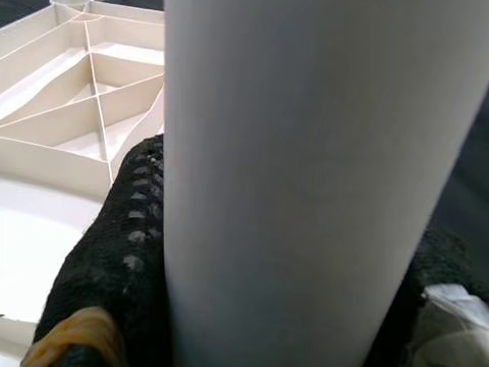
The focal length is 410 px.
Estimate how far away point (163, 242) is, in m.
0.061
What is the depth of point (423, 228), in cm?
5.7
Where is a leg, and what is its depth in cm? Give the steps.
Pixel: (314, 123)
Endpoints: (165, 134), (466, 134)
Span in the image = 466 − 165 = 301 px
Real span ≈ 4.1 cm
Distance = focal length × real span ÷ span in the image = 410 × 4.1 ÷ 301 = 5.6 cm
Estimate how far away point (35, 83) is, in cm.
35.3
